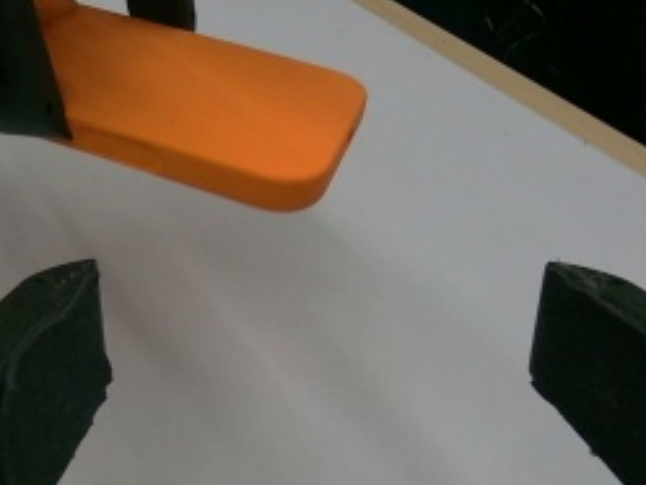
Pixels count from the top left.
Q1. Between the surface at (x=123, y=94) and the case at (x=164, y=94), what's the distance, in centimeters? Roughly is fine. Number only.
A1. 1

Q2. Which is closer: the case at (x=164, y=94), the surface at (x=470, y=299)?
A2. case at (x=164, y=94)

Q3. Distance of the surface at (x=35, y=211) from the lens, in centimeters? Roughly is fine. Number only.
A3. 25

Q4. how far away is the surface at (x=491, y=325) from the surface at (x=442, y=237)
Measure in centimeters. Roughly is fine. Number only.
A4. 6

